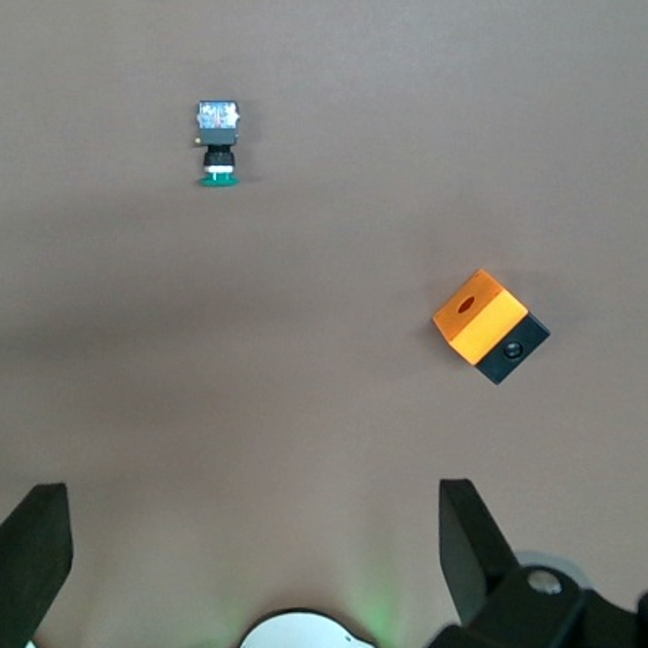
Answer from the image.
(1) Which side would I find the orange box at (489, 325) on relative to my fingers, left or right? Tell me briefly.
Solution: Easy: right.
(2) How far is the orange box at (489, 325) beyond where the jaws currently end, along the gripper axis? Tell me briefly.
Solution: Around 402 mm to go.
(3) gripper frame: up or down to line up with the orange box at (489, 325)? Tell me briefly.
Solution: It's down.
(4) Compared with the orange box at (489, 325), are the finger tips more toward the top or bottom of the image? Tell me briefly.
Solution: The finger tips are nearer the bottom of the image than the orange box at (489, 325).
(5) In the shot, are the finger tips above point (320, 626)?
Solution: Yes.
